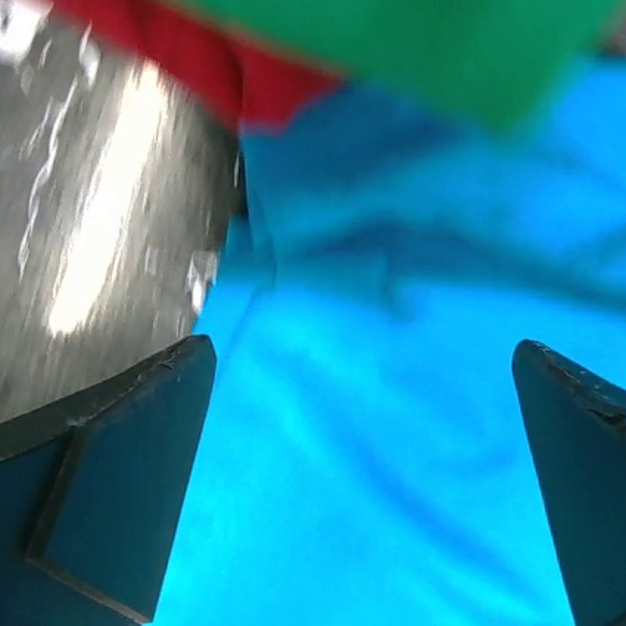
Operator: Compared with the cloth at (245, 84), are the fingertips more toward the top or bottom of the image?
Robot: Bottom
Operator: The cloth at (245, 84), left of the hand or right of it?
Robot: Left
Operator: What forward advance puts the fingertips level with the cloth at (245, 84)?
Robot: 3.3 cm
